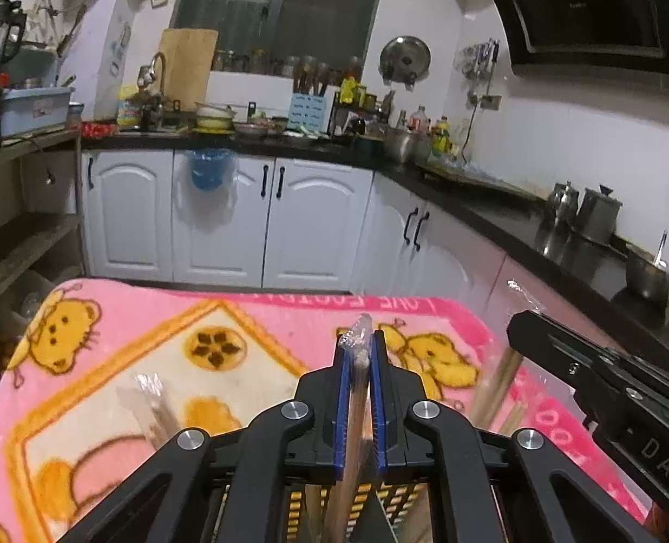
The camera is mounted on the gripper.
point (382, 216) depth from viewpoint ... 1274 mm
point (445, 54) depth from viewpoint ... 1613 mm
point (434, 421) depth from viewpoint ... 72 mm
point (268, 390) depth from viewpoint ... 383 mm
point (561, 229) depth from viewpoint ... 806 mm
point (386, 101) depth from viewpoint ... 1664 mm
